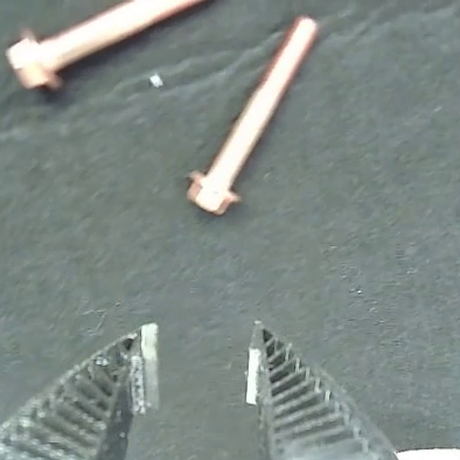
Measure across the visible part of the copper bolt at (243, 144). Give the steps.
Real size ~ 6.6 cm
Edges: (201, 207), (311, 46)
Size in the image = sqrt((311 - 201)**2 + (207 - 46)**2) = 195 px
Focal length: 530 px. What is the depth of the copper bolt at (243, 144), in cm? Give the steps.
Depth = focal length * real size / size in the image = 530 * 6.6 / 195 = 17.9 cm
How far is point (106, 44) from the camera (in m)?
0.175
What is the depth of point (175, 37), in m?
0.178
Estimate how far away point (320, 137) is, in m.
0.191
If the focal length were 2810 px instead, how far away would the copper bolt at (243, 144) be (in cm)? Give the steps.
Depth = focal length * real size / size in the image = 2810 * 6.6 / 195 = 95.1 cm
